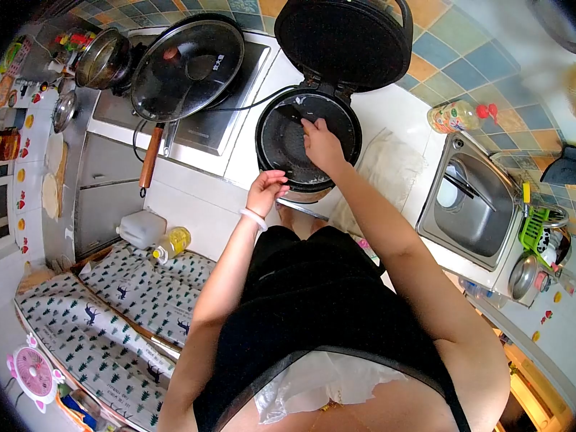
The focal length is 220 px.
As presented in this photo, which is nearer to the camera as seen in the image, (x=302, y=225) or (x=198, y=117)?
(x=198, y=117)

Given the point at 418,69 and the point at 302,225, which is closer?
the point at 418,69

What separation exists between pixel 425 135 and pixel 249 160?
56.1 centimetres

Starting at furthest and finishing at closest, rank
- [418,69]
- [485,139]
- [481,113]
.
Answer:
[485,139] → [418,69] → [481,113]

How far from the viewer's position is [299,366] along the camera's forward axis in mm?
171

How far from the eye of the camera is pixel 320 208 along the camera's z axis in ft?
2.079

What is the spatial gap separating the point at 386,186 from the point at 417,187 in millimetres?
109

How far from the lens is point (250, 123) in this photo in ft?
1.964

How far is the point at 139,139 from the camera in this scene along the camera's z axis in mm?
596

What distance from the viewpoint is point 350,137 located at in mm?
549

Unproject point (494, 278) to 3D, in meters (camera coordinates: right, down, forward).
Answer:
(0.930, 0.275, 0.642)

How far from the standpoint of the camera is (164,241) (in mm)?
1118

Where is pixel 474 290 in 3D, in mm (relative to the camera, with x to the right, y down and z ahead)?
(1357, 534, 1124)

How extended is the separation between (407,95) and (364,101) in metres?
0.149

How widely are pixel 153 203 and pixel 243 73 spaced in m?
1.119

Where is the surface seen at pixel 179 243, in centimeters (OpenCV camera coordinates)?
(-65.5, 16.2, 121.5)

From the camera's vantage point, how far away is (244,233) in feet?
1.328

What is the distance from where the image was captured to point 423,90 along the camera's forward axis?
0.496 m

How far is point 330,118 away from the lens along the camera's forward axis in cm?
54.7

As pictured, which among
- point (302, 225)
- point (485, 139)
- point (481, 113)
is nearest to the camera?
point (481, 113)

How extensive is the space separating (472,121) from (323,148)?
1.463 feet

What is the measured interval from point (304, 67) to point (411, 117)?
37.6cm

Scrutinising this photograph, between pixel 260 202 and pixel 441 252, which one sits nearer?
pixel 260 202
